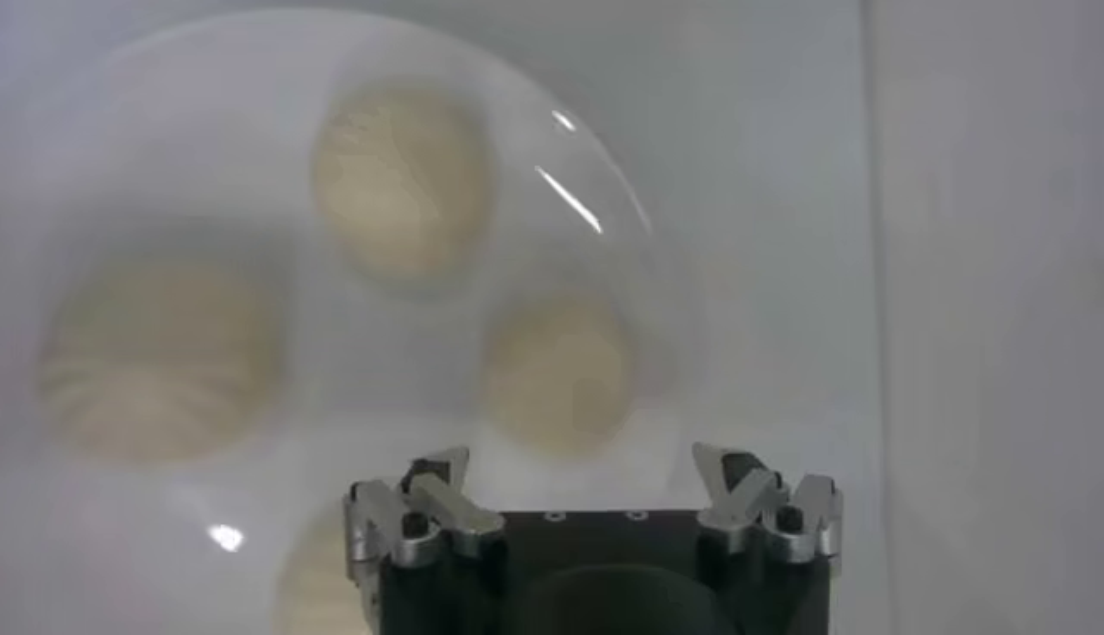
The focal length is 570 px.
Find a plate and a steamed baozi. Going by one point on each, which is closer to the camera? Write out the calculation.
Plate: at (671, 326), depth ≈ 32.4 cm
Steamed baozi: at (402, 182), depth ≈ 26.8 cm
Comparison: 26.8 < 32.4
Answer: steamed baozi
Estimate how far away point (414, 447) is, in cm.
27.0
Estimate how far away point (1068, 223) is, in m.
0.309
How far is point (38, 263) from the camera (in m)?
0.210
